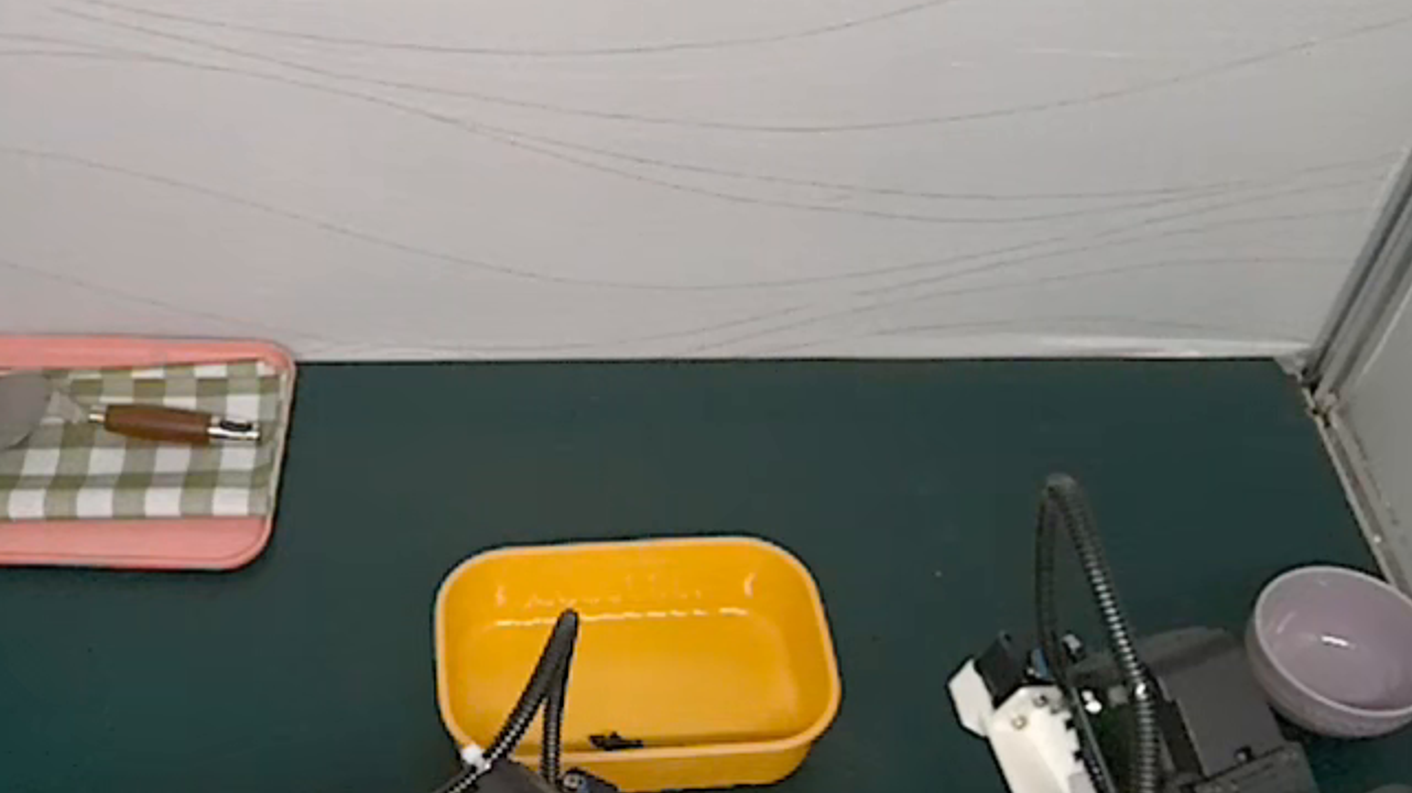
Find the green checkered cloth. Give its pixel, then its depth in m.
(67, 463), 1.173 m
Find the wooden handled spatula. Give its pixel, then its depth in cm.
(5, 406), 120.7 cm
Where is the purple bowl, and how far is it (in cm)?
(1333, 650), 104.9 cm
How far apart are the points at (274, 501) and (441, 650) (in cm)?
21.9
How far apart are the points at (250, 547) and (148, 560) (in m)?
0.078
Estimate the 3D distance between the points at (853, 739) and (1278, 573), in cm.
30.4
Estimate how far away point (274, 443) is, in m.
1.177
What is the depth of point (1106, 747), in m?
0.647
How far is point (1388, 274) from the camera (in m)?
1.175
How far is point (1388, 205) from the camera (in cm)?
115.7
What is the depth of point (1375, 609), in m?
1.033
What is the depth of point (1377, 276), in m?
1.180
